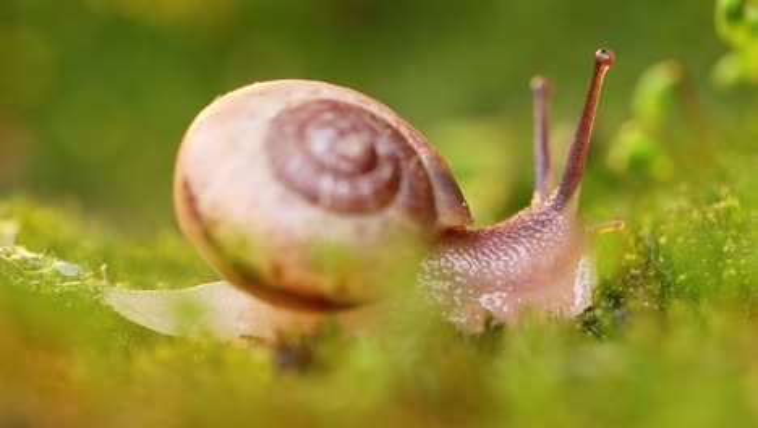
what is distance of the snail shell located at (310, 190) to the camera That's 90 millimeters.
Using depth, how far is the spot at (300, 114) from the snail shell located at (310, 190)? Best guess: 5 millimeters.
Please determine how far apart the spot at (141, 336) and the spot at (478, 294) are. That's roughly 21 millimeters.
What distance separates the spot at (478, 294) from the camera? It's about 96 millimeters away.
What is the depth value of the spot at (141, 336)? I'd estimate 92 millimeters.
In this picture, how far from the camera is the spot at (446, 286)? The spot at (446, 286) sits about 95 millimeters away.
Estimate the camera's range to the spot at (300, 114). Its depth is about 91 millimeters.
